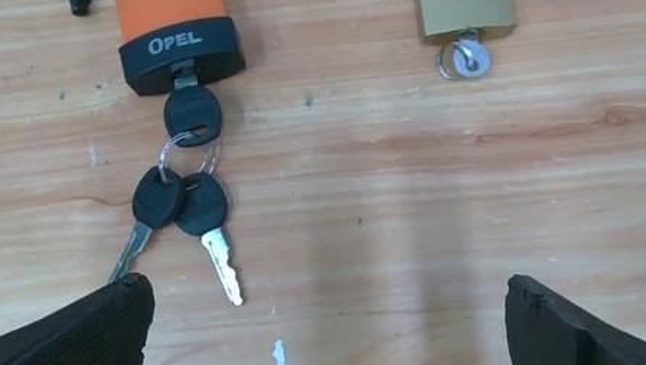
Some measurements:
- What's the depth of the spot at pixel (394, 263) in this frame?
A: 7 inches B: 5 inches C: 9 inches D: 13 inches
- C
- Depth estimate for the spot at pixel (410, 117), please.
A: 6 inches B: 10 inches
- B
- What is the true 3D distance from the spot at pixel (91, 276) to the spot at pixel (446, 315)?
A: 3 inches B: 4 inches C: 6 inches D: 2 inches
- C
